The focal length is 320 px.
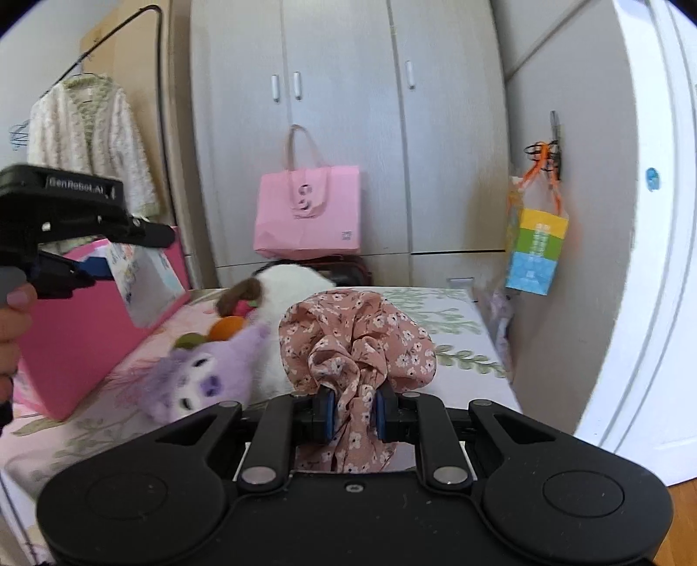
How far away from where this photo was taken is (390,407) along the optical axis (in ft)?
0.33

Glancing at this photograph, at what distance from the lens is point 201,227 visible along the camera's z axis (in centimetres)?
122.4

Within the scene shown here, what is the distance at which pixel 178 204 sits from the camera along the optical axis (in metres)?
1.11

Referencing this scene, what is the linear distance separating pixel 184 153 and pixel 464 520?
4.578 ft

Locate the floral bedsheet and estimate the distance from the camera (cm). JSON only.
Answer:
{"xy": [453, 322], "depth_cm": 32.6}

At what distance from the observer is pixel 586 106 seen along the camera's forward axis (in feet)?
1.32

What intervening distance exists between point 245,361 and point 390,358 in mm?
116

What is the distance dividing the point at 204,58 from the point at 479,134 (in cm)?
95.8

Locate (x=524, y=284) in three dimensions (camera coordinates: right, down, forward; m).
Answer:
(0.377, -0.054, 0.645)

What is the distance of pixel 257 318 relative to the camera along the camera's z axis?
27.3 cm

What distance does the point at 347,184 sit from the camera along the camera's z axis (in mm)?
861

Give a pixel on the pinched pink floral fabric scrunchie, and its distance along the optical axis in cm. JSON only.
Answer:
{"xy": [357, 344], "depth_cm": 12.9}

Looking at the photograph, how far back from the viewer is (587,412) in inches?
19.11

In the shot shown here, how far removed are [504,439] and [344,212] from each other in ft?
2.80

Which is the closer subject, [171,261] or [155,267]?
[155,267]

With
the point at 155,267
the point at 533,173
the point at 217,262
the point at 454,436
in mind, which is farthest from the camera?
the point at 217,262

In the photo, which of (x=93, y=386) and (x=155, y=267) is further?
(x=93, y=386)

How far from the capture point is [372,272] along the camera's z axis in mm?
1072

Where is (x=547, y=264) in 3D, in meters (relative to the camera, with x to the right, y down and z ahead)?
(0.409, -0.092, 0.591)
